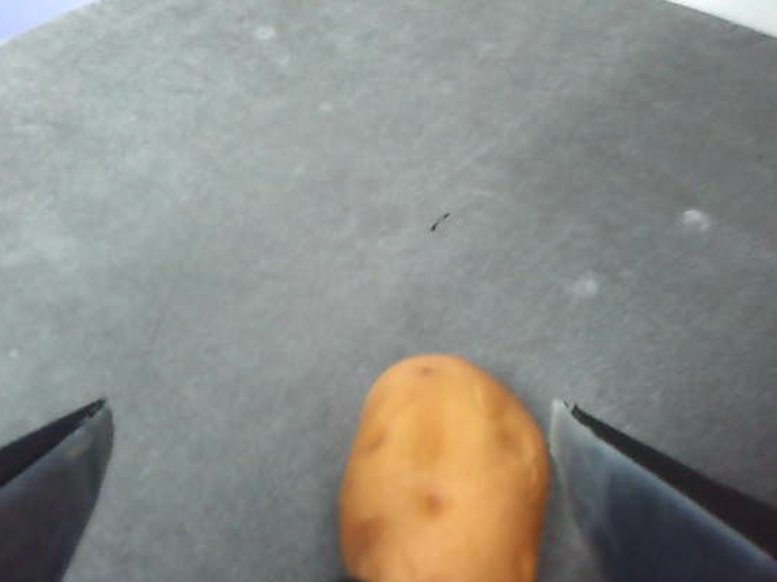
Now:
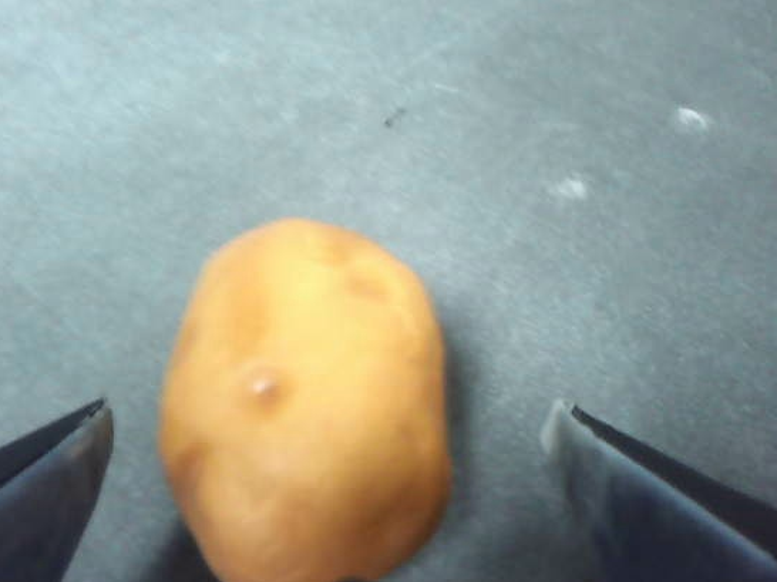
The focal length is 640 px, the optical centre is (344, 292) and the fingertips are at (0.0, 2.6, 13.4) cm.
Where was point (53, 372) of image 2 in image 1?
[183, 440]
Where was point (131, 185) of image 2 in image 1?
[232, 287]
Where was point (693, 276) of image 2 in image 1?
[682, 367]
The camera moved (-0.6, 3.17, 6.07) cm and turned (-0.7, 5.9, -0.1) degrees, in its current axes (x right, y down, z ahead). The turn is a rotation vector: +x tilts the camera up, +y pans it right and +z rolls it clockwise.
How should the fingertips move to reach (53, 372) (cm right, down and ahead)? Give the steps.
Match in image 1: (183, 440)
Lens distortion: small
Corrected for the turn = (183, 440) rotated by (0.7, -5.9, 0.1) degrees = (111, 436)
Disparity in y = 436 - 372 = 64 px
Pixels from centre = 436 - 292 = 144 px
Depth = (focal length * move down - pixels from centre * move ahead) / disparity = (640 * 3.17 - 144 * 6.07) / 64 = (2028.8 - 874.08) / 64 = 1154.72 / 64 = 18.0 cm
Right of the camera = (x - centre x) * depth / focal length = (53 - 344) * 18.0 / 640 = -8.2 cm
Down from the camera = (y - centre y) * depth / focal length = (372 - 292) * 18.0 / 640 = 2.2 cm
From the fingertips = (right, down, depth) - fingertips = (-8.2, 2.2, 18.0) - (0.0, 2.6, 13.4) = (-8.2, -0.4, 4.6) cm
Would the fingertips close on that exact spot? no
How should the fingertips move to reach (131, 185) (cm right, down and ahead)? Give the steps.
Match in image 1: (232, 287)
Lens distortion: small
Corrected for the turn = (232, 287) rotated by (0.7, -5.9, 0.1) degrees = (163, 279)
Disparity in y = 279 - 185 = 94 px
Pixels from centre = 279 - 292 = -13 px
Depth = (focal length * move down - pixels from centre * move ahead) / disparity = (640 * 3.17 - (-13) * 6.07) / 94 = (2028.8 - (-78.91)) / 94 = 2107.71 / 94 = 22.4 cm
Right of the camera = (x - centre x) * depth / focal length = (131 - 344) * 22.4 / 640 = -7.5 cm
Down from the camera = (y - centre y) * depth / focal length = (185 - 292) * 22.4 / 640 = -3.7 cm
From the fingertips = (right, down, depth) - fingertips = (-7.5, -3.7, 22.4) - (0.0, 2.6, 13.4) = (-7.5, -6.3, 9.0) cm
Would the fingertips close on that exact spot? no
